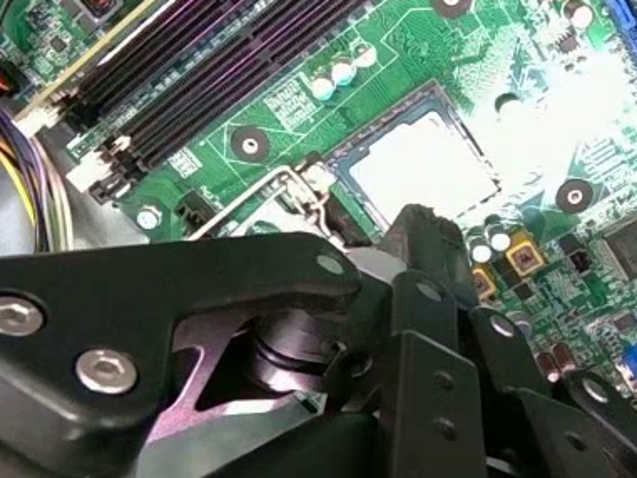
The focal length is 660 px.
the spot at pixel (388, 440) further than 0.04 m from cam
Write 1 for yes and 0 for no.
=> 1
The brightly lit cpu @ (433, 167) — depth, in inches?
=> about 8.1 in
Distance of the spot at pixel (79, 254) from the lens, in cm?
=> about 8.8 cm
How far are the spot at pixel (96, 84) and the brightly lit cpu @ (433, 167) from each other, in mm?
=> about 104 mm
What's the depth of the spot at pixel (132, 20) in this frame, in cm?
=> about 16.5 cm
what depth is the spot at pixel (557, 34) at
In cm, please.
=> about 19.2 cm
